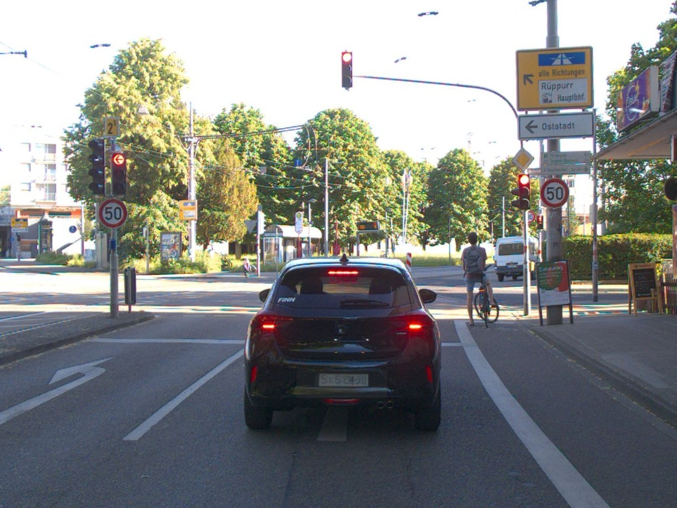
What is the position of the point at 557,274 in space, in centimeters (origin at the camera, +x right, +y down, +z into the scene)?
(972, 84, 3761)

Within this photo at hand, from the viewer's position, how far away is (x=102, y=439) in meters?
6.98

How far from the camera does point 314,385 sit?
668 cm

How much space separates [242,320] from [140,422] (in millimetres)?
10821

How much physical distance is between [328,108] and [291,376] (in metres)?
72.1

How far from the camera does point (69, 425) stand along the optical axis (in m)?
7.60

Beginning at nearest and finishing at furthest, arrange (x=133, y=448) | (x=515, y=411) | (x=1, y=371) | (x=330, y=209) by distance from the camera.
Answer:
(x=133, y=448) < (x=515, y=411) < (x=1, y=371) < (x=330, y=209)

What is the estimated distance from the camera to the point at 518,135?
17.0 metres

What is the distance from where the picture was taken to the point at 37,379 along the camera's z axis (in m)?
10.3

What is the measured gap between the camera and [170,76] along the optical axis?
59.7 metres

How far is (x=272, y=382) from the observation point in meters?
6.97

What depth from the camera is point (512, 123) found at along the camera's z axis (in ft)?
57.3

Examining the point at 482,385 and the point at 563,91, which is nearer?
the point at 482,385

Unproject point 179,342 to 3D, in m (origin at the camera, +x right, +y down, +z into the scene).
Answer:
(-2.60, 1.38, 14.11)

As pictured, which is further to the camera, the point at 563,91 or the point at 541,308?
the point at 541,308

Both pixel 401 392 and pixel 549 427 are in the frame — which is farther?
pixel 549 427

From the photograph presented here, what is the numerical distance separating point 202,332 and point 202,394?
6807 millimetres

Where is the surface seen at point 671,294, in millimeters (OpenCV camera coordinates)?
(7335, 858, 18545)

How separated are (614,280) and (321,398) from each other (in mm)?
31716

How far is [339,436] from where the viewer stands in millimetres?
6893

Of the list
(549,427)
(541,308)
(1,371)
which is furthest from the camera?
(541,308)

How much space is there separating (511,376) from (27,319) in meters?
12.1

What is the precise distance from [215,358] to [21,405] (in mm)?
4004
